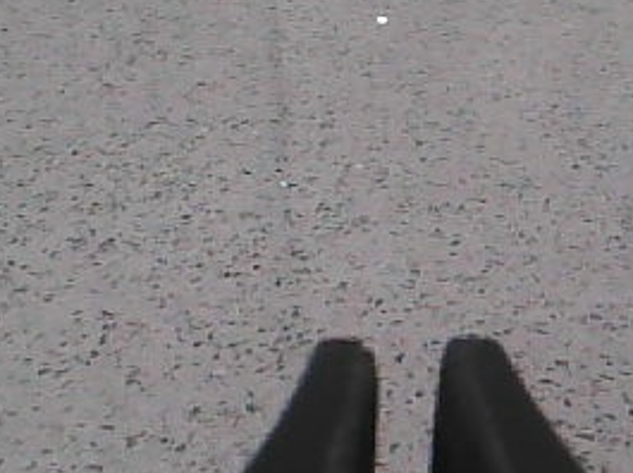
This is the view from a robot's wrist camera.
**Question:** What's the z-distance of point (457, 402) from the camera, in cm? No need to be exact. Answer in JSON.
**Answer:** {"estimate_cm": 10}

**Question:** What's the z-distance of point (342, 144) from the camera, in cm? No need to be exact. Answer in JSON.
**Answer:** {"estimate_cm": 36}

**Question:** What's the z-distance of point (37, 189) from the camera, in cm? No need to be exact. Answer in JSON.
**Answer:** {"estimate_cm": 34}

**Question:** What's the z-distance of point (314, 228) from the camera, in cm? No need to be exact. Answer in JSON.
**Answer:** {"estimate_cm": 32}

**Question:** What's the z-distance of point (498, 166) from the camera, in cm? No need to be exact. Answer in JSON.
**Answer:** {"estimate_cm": 35}

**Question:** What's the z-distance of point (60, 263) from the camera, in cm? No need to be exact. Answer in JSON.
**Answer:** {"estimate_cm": 31}

